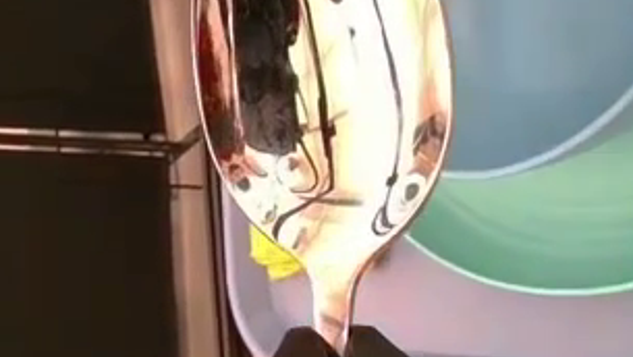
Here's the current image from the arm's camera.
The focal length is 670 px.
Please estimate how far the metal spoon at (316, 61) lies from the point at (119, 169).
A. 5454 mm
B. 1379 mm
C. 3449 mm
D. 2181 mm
D
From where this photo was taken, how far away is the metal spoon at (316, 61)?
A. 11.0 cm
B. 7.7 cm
A
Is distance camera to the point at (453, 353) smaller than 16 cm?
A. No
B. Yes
A
